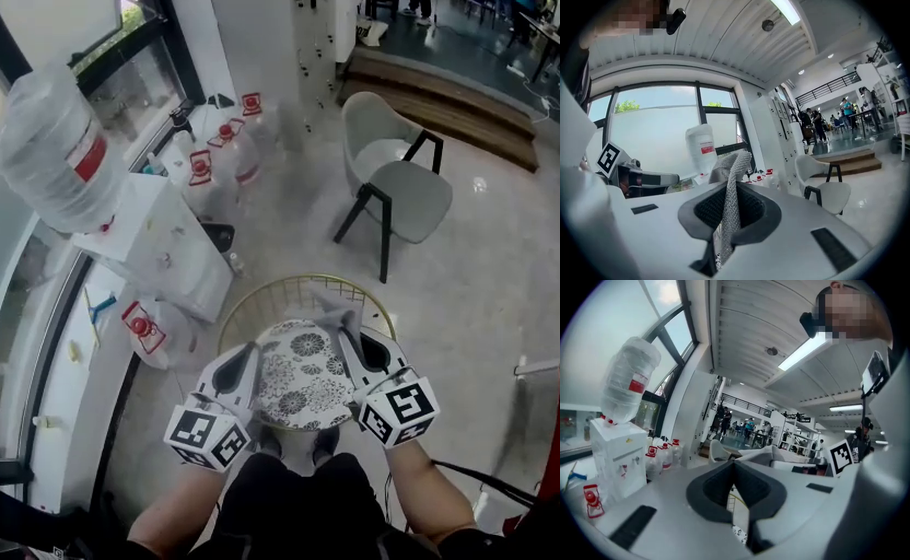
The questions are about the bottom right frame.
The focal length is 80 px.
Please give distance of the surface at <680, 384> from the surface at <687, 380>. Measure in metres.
0.16 meters
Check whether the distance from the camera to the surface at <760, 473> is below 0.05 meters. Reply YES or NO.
NO
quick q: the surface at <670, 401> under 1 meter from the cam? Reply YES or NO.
NO
